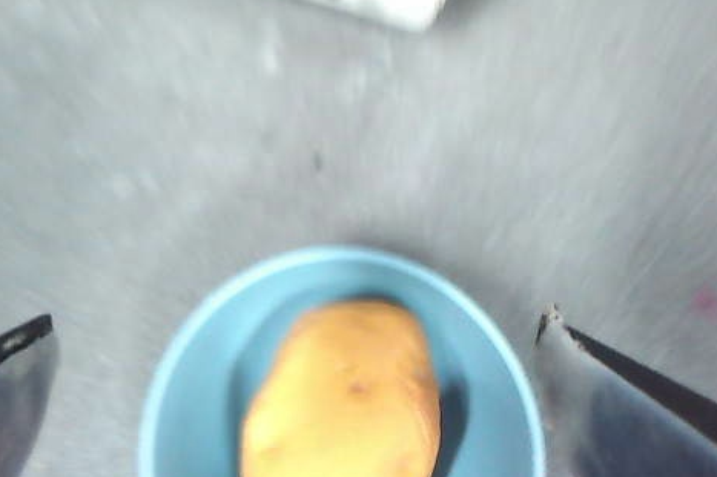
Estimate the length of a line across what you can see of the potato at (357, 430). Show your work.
Physical size ~ 6.0 cm
Opposite edges: (252, 402), (436, 451)
Size in pixels = sqrt((436 - 252)**2 + (451 - 402)**2) = 190 px
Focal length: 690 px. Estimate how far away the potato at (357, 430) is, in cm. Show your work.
Depth = focal length * physical size / size in pixels = 690 * 6.0 / 190 = 21.8 cm
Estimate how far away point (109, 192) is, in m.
0.308
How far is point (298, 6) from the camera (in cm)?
32.5
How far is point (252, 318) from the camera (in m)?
0.247
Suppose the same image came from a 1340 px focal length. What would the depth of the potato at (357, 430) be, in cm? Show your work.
Depth = focal length * physical size / size in pixels = 1340 * 6.0 / 190 = 42.3 cm
